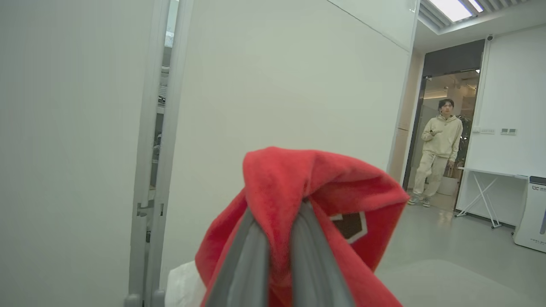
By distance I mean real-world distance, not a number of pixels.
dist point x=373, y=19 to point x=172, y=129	82.9 cm
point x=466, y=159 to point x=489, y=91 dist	89.4 cm
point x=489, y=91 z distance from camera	249.4 cm
